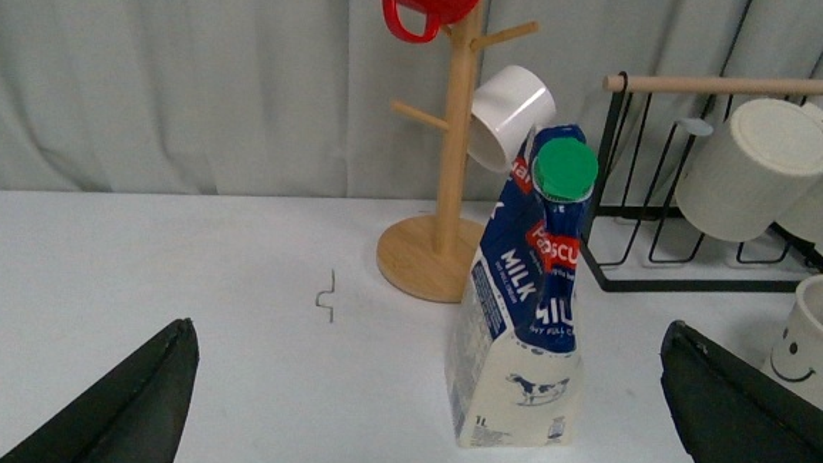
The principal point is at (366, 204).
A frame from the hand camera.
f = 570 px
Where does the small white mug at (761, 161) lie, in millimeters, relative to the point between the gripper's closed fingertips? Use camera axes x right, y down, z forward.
[279, -54, 310]
